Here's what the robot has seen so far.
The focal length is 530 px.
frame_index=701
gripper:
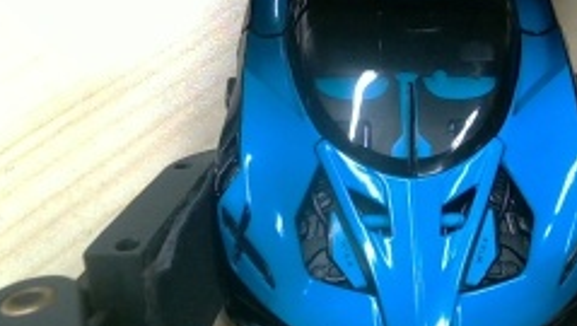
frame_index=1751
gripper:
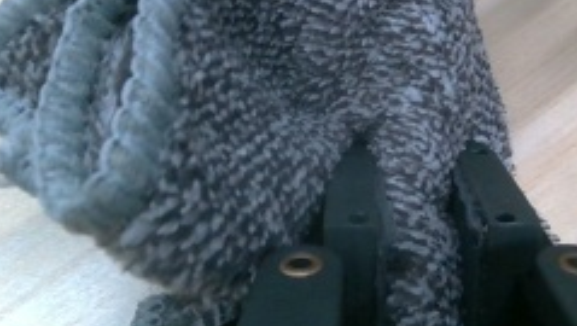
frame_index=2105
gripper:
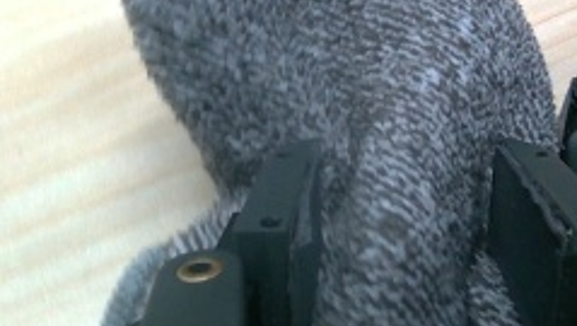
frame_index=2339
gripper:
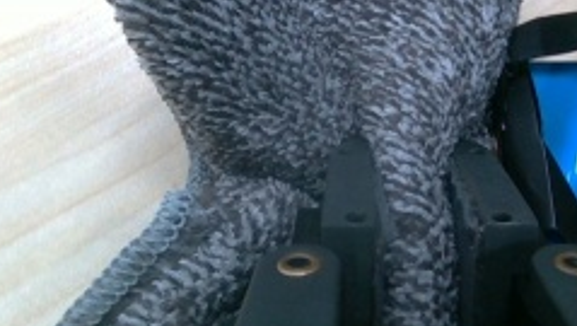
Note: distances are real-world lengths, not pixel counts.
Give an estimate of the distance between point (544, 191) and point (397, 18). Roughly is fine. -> ~4 cm
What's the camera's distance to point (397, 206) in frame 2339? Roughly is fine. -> ~8 cm
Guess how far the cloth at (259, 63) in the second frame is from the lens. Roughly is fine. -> ~8 cm
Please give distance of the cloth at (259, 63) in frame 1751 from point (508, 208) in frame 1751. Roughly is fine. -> ~4 cm
